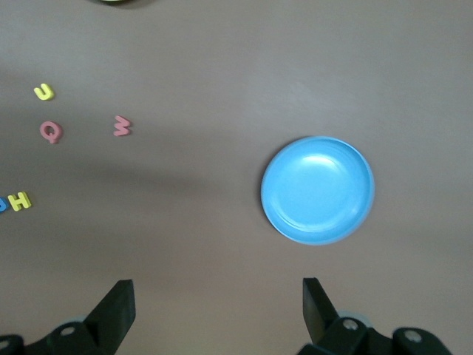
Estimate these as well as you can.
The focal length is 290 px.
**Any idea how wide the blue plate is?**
20.1 cm

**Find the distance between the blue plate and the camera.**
52.2 cm

